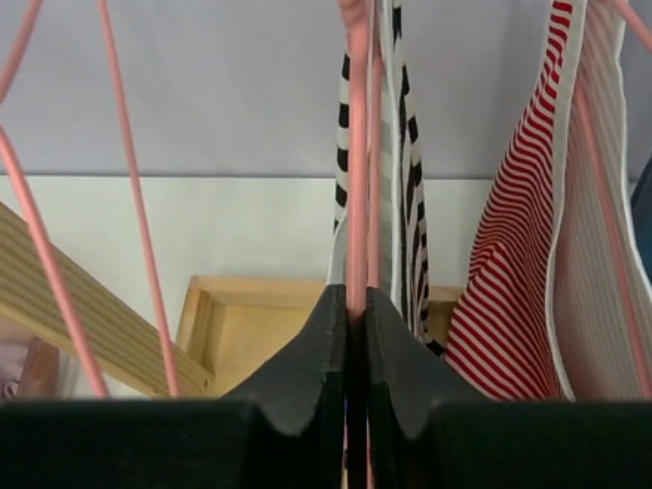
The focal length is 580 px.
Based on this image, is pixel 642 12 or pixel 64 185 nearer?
pixel 642 12

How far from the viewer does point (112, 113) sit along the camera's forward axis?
64.6 centimetres

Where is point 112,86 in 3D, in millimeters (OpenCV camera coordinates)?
(-219, -162, 603)

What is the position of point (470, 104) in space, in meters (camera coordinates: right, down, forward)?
(0.144, -0.140, 0.569)

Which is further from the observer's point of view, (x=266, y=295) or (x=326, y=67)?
(x=266, y=295)

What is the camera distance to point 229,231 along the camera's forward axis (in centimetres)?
70.8

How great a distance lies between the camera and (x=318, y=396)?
0.265ft

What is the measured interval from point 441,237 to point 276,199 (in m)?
0.206

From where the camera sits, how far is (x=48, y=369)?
23.20 inches

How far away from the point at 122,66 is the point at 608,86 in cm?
46.8

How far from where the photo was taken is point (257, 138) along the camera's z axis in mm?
664

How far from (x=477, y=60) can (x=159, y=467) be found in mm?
531

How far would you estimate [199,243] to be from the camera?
70.7cm

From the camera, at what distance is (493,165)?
26.13 inches

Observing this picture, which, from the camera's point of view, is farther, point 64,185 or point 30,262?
point 64,185

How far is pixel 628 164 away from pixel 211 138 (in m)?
0.476

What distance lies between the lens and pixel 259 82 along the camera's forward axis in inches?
22.47
